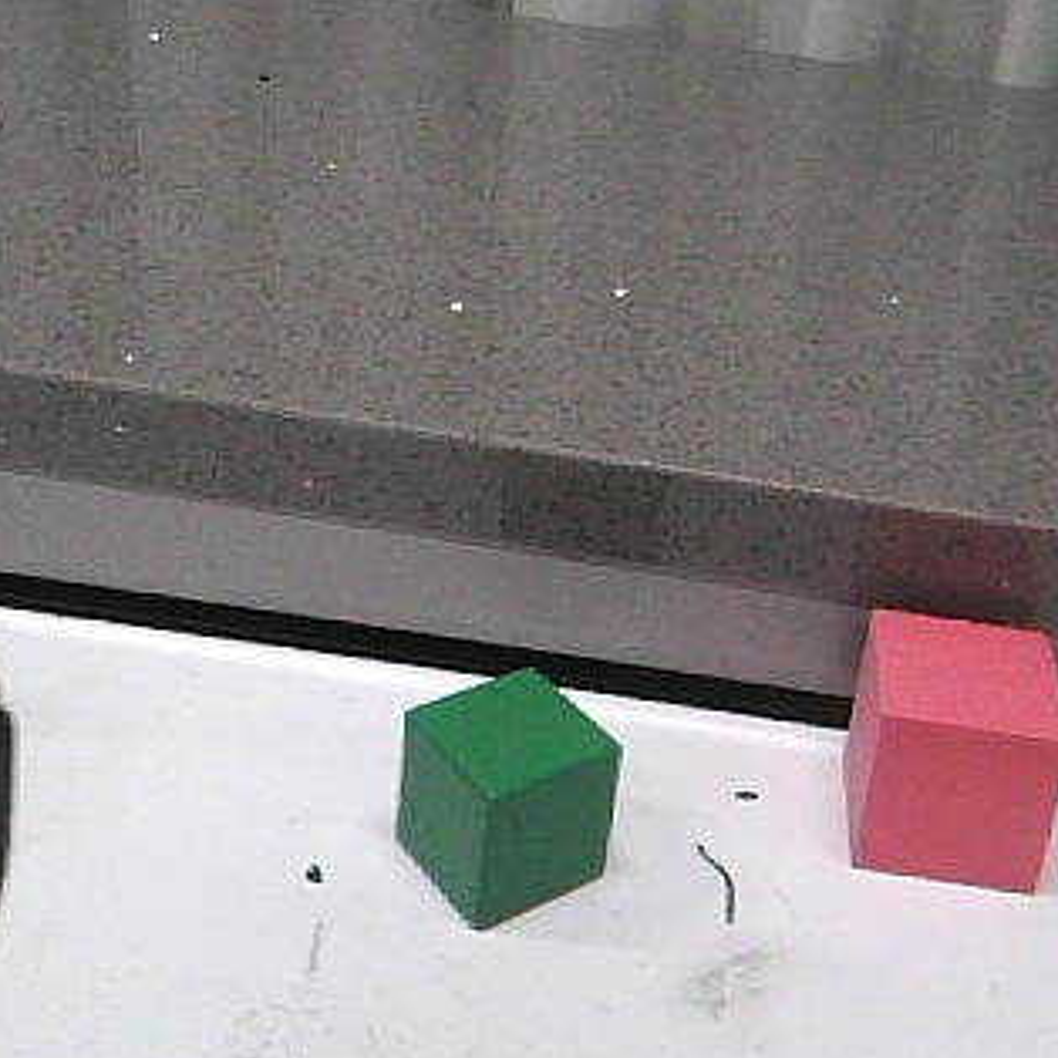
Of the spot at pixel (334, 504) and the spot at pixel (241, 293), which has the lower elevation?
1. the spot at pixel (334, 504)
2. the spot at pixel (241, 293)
1
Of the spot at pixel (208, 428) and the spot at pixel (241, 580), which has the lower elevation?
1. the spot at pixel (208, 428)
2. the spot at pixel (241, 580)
2
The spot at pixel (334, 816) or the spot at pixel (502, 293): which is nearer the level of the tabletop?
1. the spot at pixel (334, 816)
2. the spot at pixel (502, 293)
1
